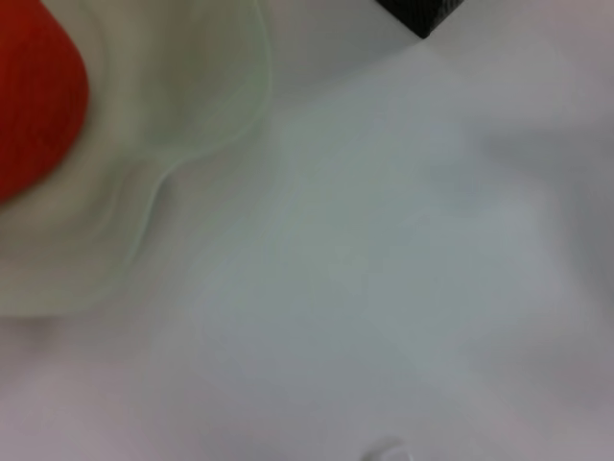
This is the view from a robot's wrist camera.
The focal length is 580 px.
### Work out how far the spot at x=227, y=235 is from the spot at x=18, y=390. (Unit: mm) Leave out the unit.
90

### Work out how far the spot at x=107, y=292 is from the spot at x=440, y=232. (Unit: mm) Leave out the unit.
128

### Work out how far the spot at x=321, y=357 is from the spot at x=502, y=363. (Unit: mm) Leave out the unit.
67

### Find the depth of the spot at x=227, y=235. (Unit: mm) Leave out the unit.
223

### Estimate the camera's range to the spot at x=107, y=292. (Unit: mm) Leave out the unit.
215

